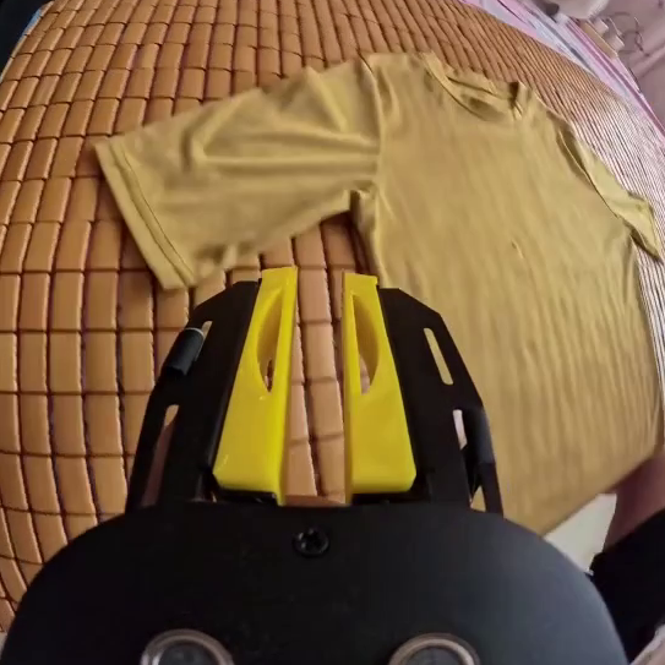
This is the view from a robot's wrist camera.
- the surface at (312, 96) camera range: 0.276 meters.
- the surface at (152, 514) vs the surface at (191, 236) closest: The surface at (152, 514).
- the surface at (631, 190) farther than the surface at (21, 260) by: 0.322 meters.
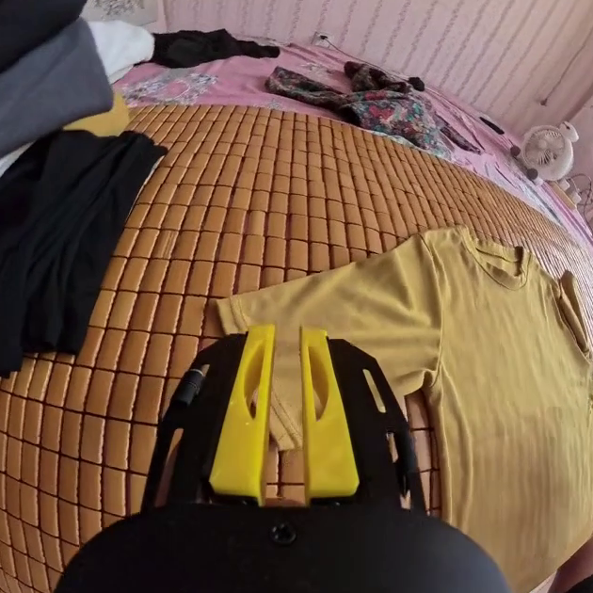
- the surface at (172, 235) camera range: 0.278 meters.
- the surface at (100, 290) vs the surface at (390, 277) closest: The surface at (100, 290).
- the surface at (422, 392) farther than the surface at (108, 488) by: 0.097 meters.
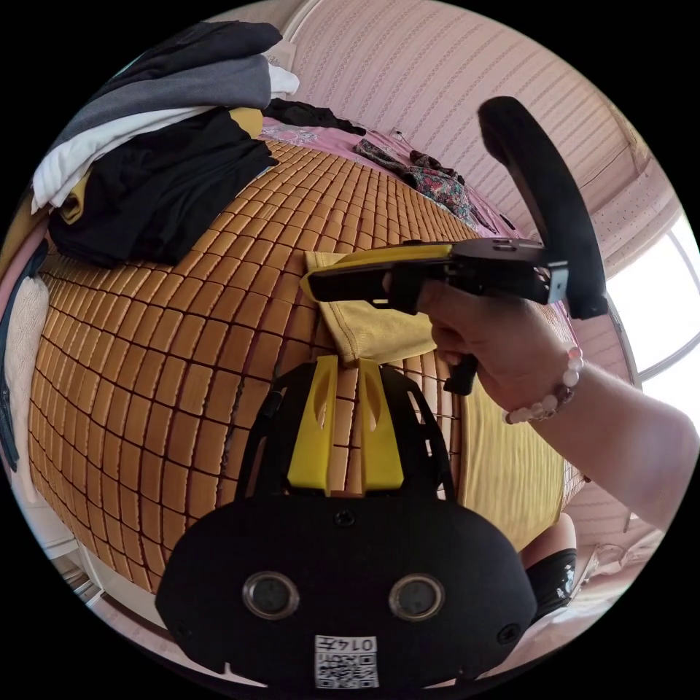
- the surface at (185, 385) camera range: 0.133 meters.
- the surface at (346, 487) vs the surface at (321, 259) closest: The surface at (346, 487).
